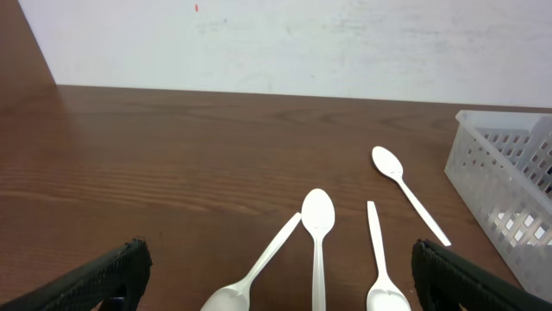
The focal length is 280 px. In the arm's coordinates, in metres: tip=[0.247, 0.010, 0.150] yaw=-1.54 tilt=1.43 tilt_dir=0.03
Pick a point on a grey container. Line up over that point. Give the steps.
Grey container: pixel (498, 164)
Going straight down, the gripper lands: below the image
Offset right in the image ≈ 0.224 m
Offset up in the image ≈ 0.165 m
Image right, in the arm's axes = (cos(yaw), sin(yaw)) = (cos(-1.54), sin(-1.54)) = (0.031, -1.000)
Image up, in the arm's axes = (-sin(yaw), cos(yaw)) = (1.000, 0.031)
Move = offset right × image right + offset up × image up = 0.224 × (0.031, -1.000) + 0.165 × (1.000, 0.031) = (0.172, -0.219) m
Target = tip + move = (0.247, 0.010) + (0.172, -0.219) = (0.419, -0.209) m
Distance to move = √(0.172² + (-0.219)²) = 0.278 m
Already lined up (within 0.02 m)? 0.278 ≥ 0.02, so no
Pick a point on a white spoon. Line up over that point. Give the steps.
White spoon: pixel (385, 161)
Going straight down, the gripper lands: below the image
Offset right in the image ≈ 0.158 m
Offset up in the image ≈ 0.265 m
Image right, in the arm's axes = (cos(yaw), sin(yaw)) = (cos(-1.54), sin(-1.54)) = (0.031, -1.000)
Image up, in the arm's axes = (-sin(yaw), cos(yaw)) = (1.000, 0.031)
Move = offset right × image right + offset up × image up = 0.158 × (0.031, -1.000) + 0.265 × (1.000, 0.031) = (0.270, -0.150) m
Target = tip + move = (0.247, 0.010) + (0.270, -0.150) = (0.517, -0.140) m
Distance to move = √(0.270² + (-0.150)²) = 0.309 m
Already lined up (within 0.02 m)? 0.309 ≥ 0.02, so no
